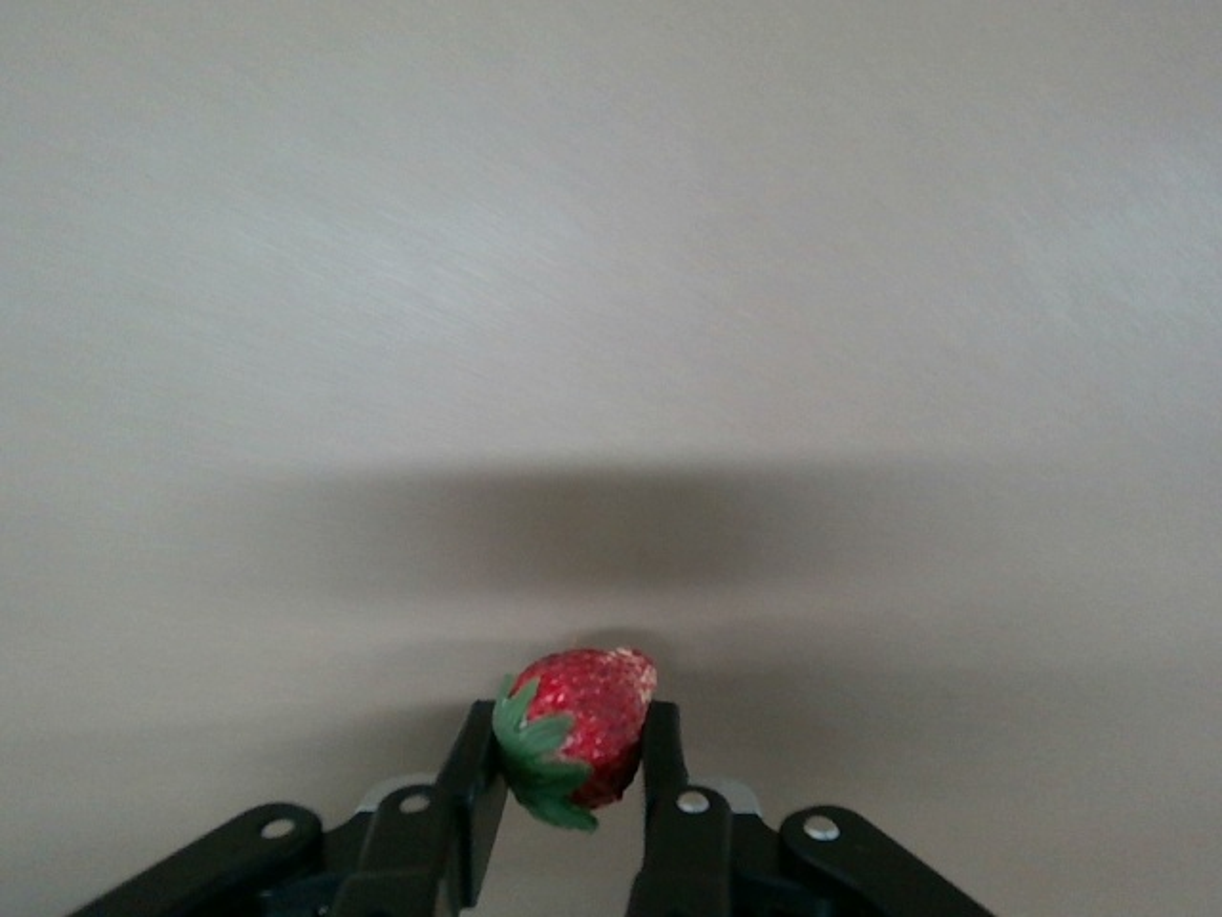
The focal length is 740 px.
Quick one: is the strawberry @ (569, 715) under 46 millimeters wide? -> Yes.
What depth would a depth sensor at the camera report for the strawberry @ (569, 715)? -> 136 millimeters.
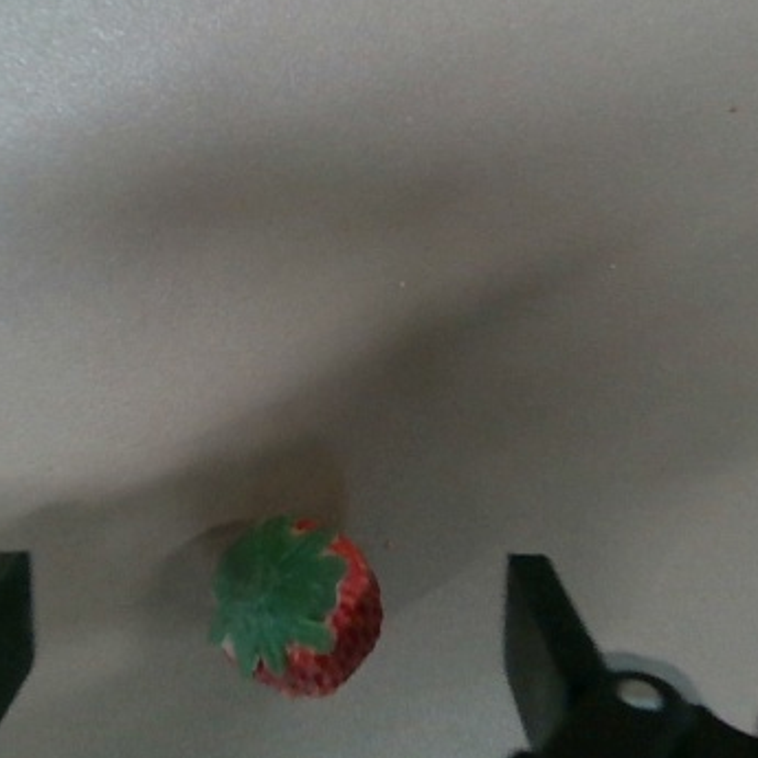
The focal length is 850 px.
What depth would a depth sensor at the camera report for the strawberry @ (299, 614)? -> 154 millimeters.
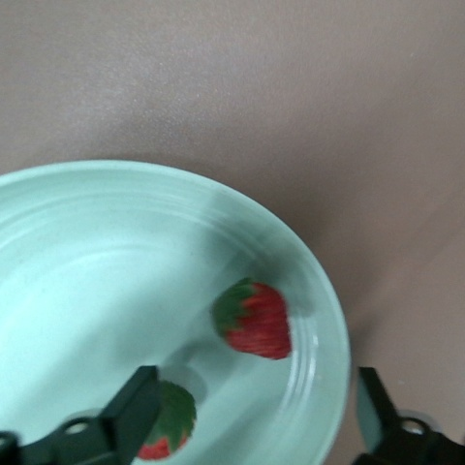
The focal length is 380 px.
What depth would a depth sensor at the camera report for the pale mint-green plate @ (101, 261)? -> 162 millimeters.
